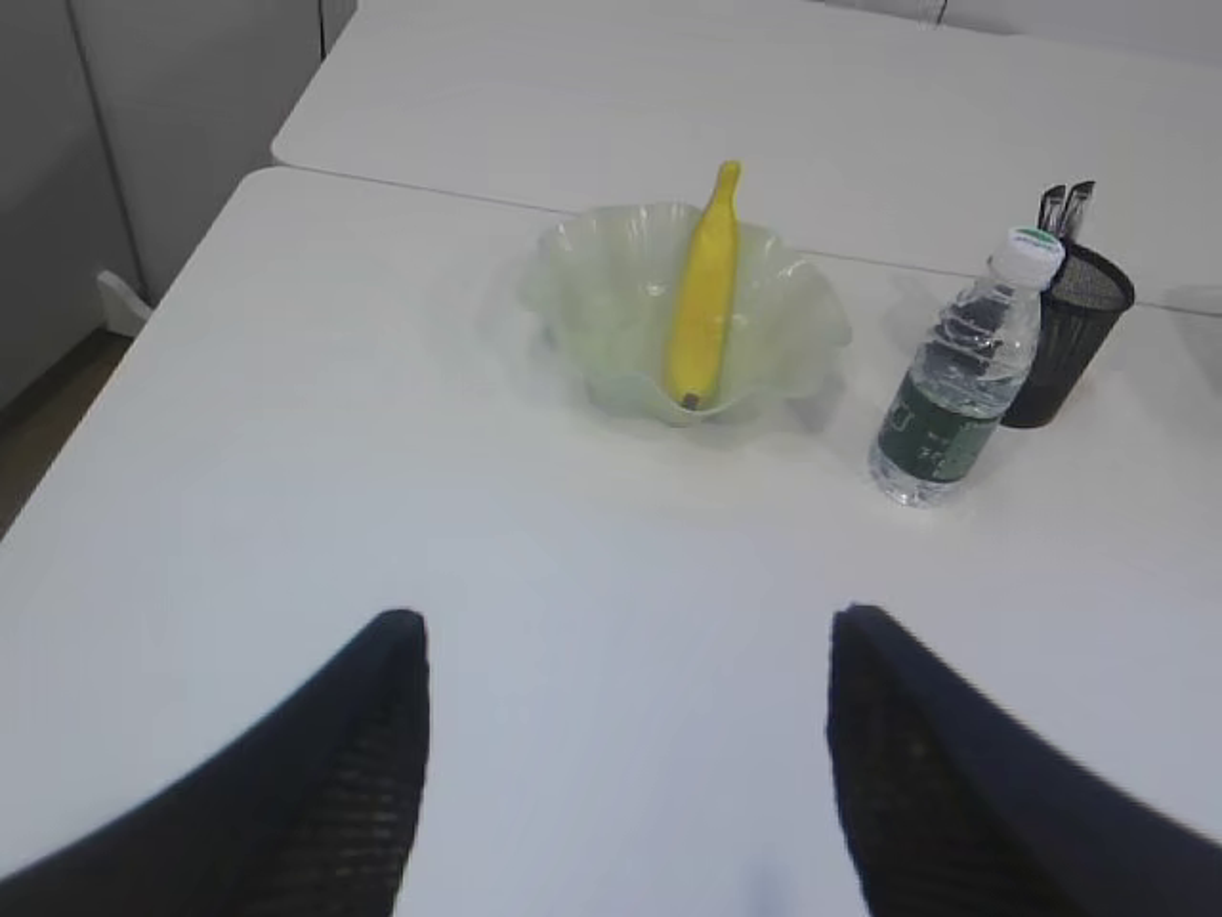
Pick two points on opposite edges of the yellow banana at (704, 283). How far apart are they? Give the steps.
Real size ~ 3.6 cm
Opposite edges: (683, 279), (733, 290)
Size in pixels = sqrt((733 - 683)**2 + (290 - 279)**2) = 51 px
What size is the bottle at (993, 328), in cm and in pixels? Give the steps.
Real size ~ 17.8 cm
Opposite edges: (892, 497), (1049, 235)
Size in pixels = sqrt((1049 - 892)**2 + (497 - 235)**2) = 305 px
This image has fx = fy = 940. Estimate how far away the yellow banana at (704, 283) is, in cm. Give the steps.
Depth = focal length * real size / size in pixels = 940 * 3.6 / 51 = 66.4 cm
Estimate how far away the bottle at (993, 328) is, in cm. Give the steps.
Depth = focal length * real size / size in pixels = 940 * 17.8 / 305 = 54.9 cm
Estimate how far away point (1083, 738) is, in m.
0.48
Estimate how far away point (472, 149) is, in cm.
81.5
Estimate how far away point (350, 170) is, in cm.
76.3
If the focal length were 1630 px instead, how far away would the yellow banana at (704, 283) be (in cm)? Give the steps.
Depth = focal length * real size / size in pixels = 1630 * 3.6 / 51 = 115.1 cm
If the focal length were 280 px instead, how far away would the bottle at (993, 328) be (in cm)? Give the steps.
Depth = focal length * real size / size in pixels = 280 * 17.8 / 305 = 16.3 cm
